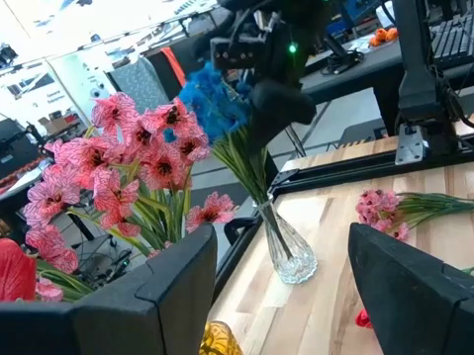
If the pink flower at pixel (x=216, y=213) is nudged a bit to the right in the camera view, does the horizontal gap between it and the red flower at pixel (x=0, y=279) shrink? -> no
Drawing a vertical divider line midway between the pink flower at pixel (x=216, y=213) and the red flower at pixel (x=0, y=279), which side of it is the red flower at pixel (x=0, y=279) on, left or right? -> left
